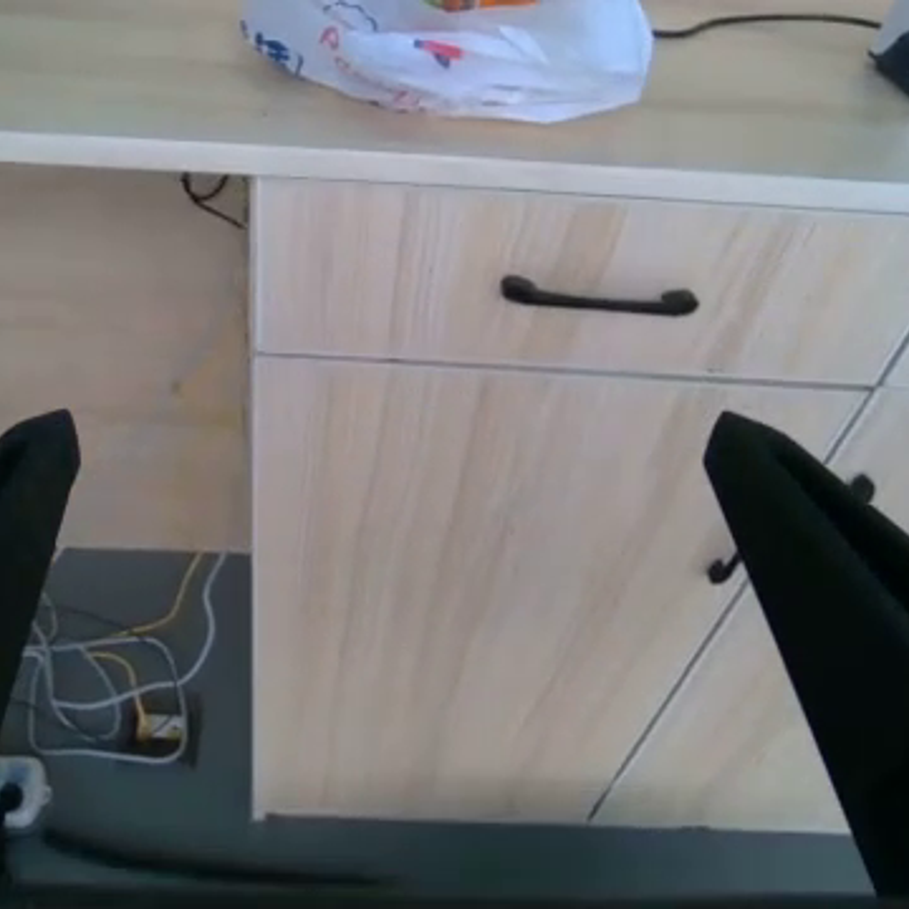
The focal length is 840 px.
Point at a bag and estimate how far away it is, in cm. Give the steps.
Pixel: (536, 61)
Endpoints: (276, 61), (650, 61)
Size in pixels = 650 - 276 = 374 px
True size ≈ 22.7 cm
Distance = focal length · true size / size in pixels = 840 · 22.7 / 374 = 51.0 cm
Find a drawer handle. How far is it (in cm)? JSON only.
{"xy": [677, 304], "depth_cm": 53.6}
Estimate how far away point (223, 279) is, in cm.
104.7
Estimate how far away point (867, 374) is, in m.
0.592
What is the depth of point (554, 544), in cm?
71.3
